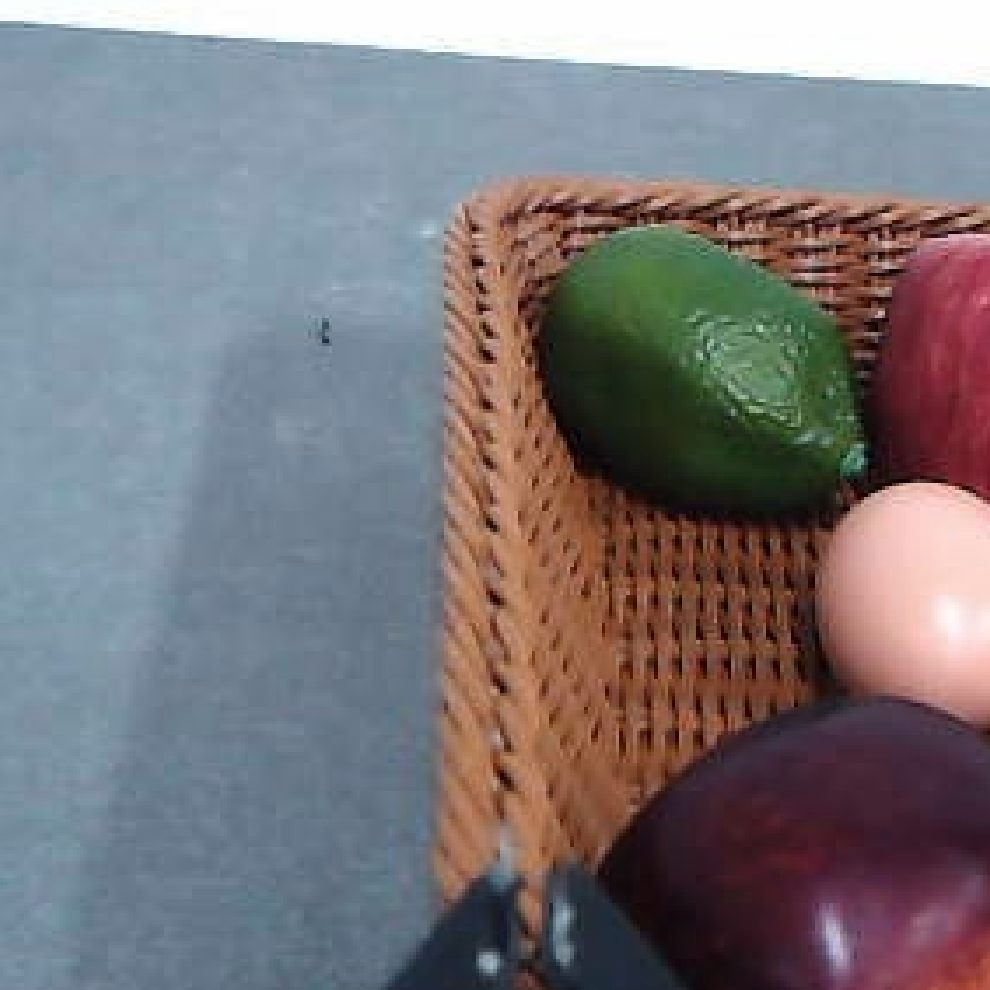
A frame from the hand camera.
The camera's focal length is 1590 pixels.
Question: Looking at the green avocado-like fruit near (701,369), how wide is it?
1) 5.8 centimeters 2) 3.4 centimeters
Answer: 1

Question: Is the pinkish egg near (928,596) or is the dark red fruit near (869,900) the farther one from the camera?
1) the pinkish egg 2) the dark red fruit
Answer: 1

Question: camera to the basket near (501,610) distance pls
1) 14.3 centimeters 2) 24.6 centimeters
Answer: 2

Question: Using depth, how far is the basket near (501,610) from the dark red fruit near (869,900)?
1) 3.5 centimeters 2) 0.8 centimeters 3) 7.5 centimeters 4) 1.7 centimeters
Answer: 3

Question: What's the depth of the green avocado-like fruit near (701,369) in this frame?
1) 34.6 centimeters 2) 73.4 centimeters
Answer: 1

